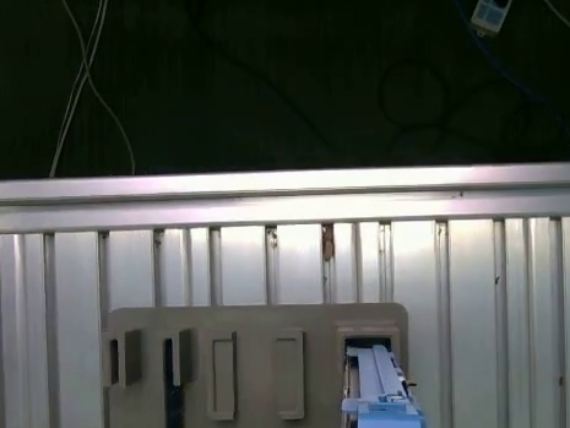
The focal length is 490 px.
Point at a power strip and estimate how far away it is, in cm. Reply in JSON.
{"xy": [492, 3], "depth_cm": 113.9}
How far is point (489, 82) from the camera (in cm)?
115.8
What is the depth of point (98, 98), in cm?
117.8
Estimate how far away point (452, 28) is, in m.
1.155
